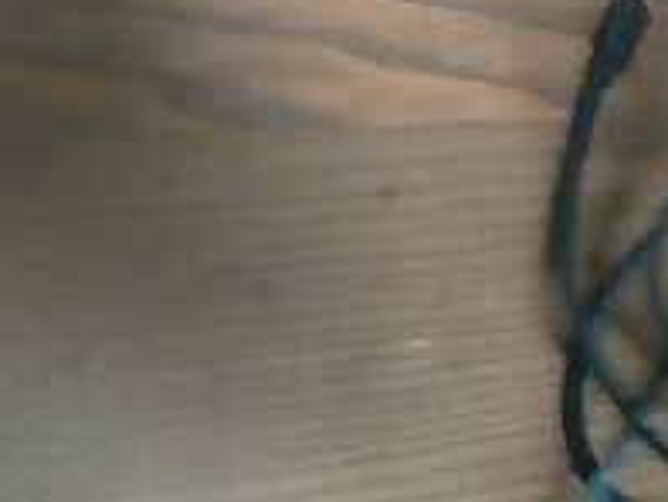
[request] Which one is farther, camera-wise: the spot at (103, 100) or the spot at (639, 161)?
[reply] The spot at (639, 161), I'd say.
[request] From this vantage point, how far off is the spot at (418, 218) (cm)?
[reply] It's 26.4 centimeters away.
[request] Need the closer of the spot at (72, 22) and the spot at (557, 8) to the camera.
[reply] the spot at (72, 22)
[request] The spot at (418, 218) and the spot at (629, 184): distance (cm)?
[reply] It comes to 6.1 centimeters.
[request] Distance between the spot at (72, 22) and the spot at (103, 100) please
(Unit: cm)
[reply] About 1.8 centimeters apart.
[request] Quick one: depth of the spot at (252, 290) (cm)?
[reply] It's about 24.9 centimeters away.
